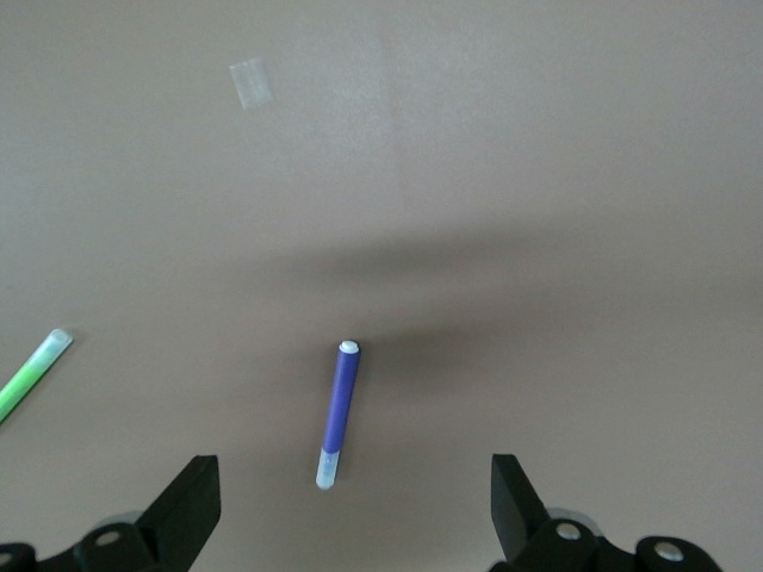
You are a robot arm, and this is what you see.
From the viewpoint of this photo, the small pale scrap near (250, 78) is 32.1 cm away.
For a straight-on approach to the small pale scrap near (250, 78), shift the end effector 8.4 cm to the left and 19.7 cm up.
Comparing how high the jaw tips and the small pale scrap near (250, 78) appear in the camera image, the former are lower.
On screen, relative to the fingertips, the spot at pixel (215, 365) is higher.
